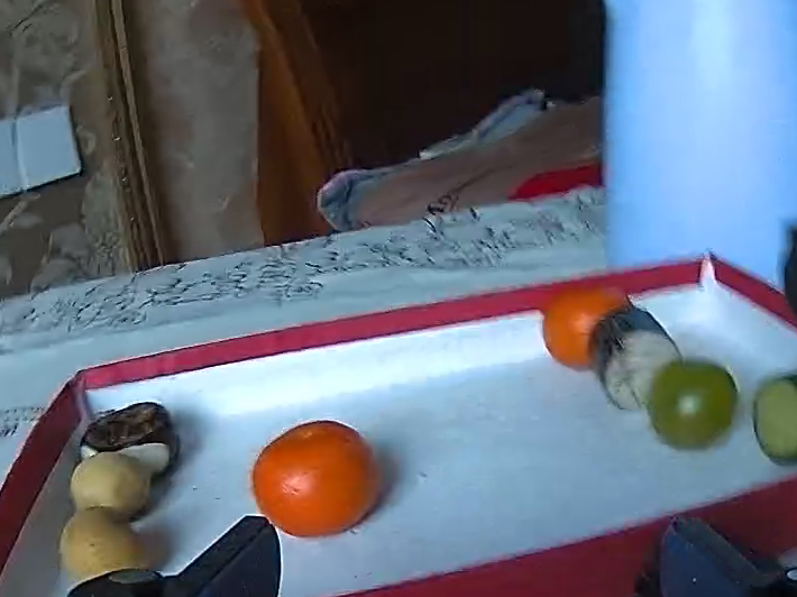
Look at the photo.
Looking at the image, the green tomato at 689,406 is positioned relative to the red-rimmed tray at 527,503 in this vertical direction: up.
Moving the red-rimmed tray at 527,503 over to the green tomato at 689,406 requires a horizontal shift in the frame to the right.
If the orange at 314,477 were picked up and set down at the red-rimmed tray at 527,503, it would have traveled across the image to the right.
